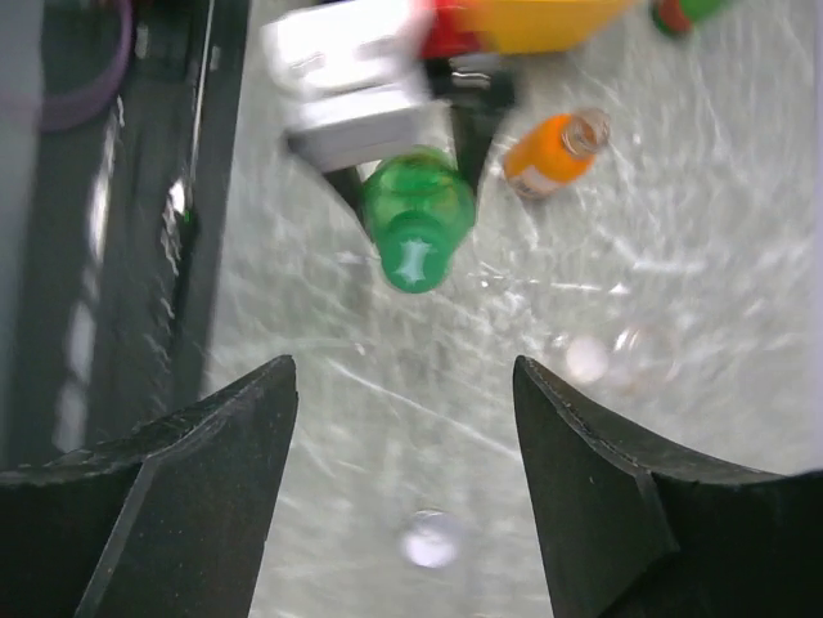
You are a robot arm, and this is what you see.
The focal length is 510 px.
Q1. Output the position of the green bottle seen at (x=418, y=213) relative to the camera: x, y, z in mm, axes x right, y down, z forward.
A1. -1, -41, 223

